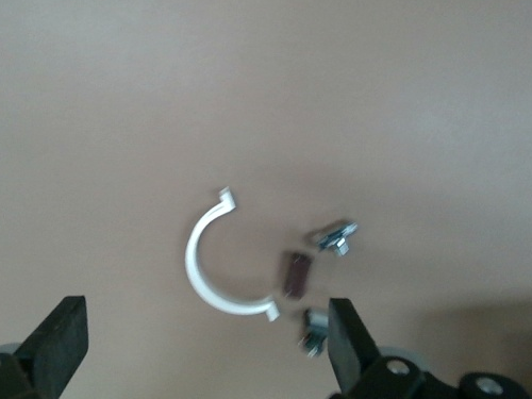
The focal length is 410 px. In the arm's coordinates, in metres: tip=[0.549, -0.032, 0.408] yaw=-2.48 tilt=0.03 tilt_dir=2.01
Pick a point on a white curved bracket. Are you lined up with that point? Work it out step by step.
White curved bracket: at (221, 301)
Going straight down, the gripper lands at: (228, 174)
Error right in the picture ≈ -0.013 m
Error up in the picture ≈ -0.181 m
Picture right, in the arm's axes = (cos(yaw), sin(yaw)) = (cos(-2.48), sin(-2.48)) = (-0.789, -0.614)
Picture up, in the arm's axes = (-sin(yaw), cos(yaw)) = (0.614, -0.789)
Move = error right × picture right + error up × picture up = -0.013 × (-0.789, -0.614) + (-0.181) × (0.614, -0.789) = (-0.101, 0.151) m
New position = tip + move = (0.549, -0.032) + (-0.101, 0.151) = (0.448, 0.119) m
Length of the move = √((-0.101)² + 0.151²) = 0.182 m
Lined up (within 0.02 m)? 0.182 ≥ 0.02, so no
